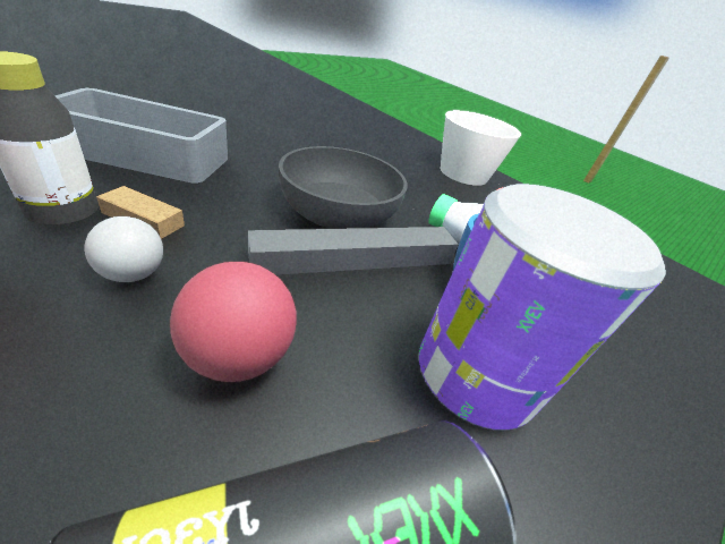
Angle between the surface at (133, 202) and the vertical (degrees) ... 90
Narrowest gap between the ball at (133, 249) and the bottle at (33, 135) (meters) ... 0.06
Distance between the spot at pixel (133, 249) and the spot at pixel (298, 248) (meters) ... 0.10
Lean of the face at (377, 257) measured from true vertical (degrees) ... 0
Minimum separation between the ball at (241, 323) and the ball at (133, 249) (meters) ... 0.05
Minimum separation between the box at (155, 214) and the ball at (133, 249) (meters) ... 0.02
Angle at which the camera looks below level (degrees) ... 38
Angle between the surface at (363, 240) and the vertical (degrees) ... 90
